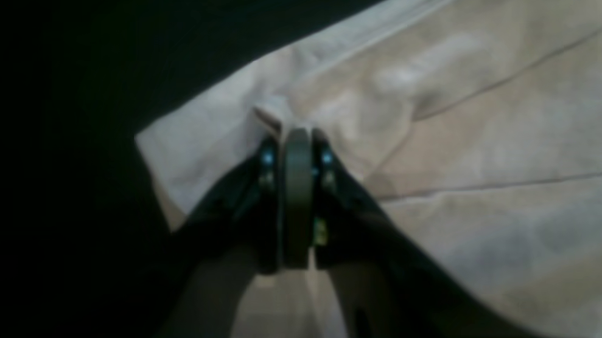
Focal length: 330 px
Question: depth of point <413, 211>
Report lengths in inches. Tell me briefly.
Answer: Roughly 6.6 inches from the viewpoint.

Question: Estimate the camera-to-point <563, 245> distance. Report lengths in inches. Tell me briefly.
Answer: Maybe 6.3 inches.

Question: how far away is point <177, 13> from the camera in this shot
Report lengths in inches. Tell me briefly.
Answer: About 6.8 inches.

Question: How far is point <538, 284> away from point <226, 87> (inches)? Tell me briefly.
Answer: It comes to 7.2 inches.

